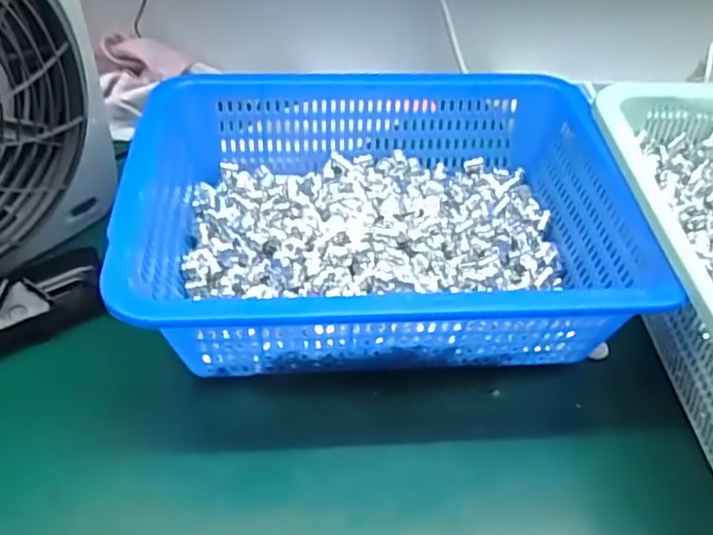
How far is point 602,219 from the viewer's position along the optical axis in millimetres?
470

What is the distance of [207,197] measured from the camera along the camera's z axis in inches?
21.03

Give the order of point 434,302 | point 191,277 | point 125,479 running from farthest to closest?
point 191,277 > point 125,479 > point 434,302

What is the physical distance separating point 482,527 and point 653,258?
0.199 meters

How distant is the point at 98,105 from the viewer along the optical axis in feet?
1.580

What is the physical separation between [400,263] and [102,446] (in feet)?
0.761

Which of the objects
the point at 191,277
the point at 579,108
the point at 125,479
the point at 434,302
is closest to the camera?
the point at 434,302

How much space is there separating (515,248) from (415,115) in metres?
0.154

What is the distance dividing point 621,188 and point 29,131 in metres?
0.414

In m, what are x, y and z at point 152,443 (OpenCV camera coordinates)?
(-0.133, 0.115, 0.417)

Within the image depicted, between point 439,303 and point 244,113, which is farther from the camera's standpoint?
point 244,113

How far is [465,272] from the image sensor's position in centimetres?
46.1

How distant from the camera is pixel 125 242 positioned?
380mm

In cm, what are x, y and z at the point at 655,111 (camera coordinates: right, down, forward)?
(24.2, -12.6, 52.6)

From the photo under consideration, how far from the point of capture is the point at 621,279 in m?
0.439

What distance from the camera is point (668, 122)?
1.747 feet

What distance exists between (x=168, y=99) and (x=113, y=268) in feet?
0.604

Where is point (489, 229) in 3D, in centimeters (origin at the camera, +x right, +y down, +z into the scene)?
(10.2, -2.9, 49.7)

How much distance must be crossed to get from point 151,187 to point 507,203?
10.91 inches

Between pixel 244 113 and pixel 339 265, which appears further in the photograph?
pixel 244 113

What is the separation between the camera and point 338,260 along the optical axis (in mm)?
437

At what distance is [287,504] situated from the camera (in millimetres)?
382

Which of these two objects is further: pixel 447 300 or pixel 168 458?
pixel 168 458
